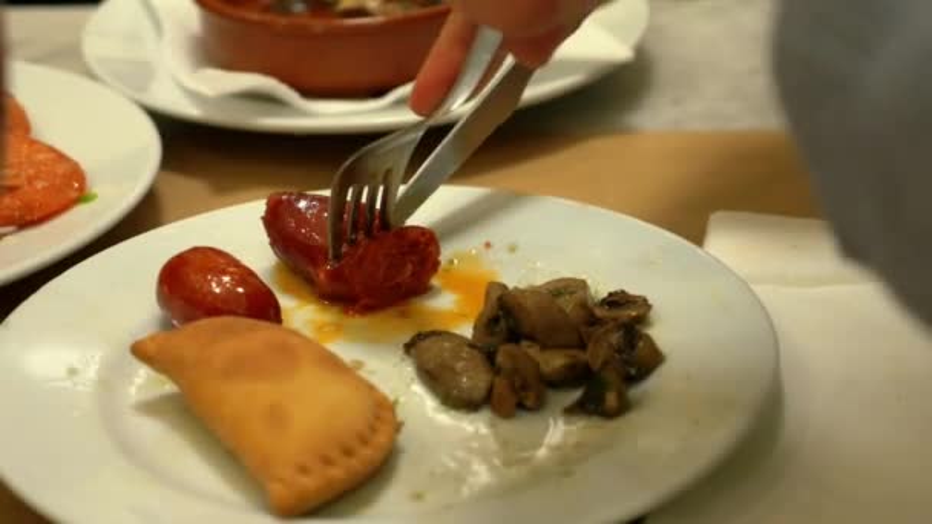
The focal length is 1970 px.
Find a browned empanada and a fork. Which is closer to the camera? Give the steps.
Browned empanada: pixel (279, 406), depth ~ 60.1 cm
Fork: pixel (394, 158), depth ~ 71.9 cm
Compare the depths: 60.1 < 71.9
Answer: browned empanada
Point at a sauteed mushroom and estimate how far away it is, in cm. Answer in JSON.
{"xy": [451, 368], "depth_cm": 64.8}
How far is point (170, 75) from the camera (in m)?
0.905
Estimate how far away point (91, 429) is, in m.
0.623
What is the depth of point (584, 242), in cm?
72.8
